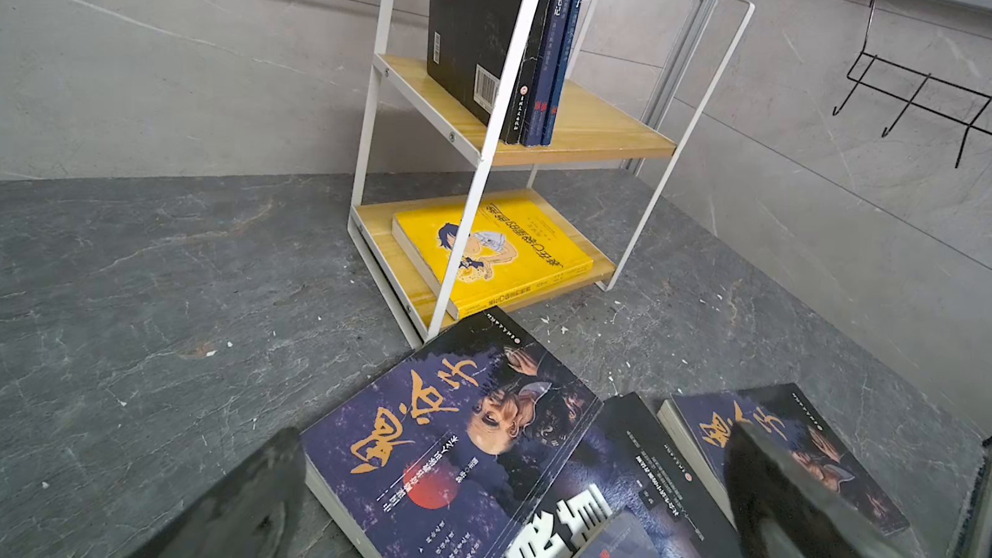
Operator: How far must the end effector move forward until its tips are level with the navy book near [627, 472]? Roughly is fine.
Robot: 17 centimetres.
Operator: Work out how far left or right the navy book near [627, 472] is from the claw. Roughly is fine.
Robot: 10 centimetres to the right.
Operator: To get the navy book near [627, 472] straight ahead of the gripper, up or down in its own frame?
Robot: Down.
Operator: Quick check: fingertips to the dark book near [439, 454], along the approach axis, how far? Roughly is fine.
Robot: 14 centimetres.
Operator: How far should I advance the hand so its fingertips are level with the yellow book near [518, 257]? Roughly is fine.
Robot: 36 centimetres.
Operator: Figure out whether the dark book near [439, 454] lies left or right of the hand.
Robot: Left.
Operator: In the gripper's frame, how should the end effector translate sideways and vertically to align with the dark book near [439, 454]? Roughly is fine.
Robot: 6 centimetres to the left and 20 centimetres down.
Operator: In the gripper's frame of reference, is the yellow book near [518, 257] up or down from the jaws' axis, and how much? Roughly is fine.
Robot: 18 centimetres down.
